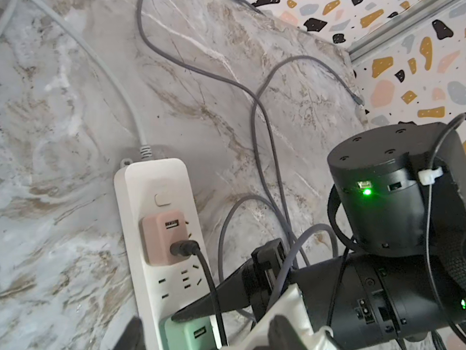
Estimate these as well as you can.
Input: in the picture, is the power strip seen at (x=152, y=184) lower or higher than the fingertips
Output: Higher.
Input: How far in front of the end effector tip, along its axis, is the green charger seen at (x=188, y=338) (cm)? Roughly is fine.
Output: 10 centimeters.
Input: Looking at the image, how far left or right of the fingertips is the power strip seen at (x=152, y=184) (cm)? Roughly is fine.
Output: Left by 5 centimeters.
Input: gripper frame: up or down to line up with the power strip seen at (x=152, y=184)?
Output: Down.
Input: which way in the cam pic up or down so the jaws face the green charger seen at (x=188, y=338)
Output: Down.
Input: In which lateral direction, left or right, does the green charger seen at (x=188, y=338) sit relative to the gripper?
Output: Left.
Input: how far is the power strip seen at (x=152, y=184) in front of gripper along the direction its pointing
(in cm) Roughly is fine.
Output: 21 centimeters.
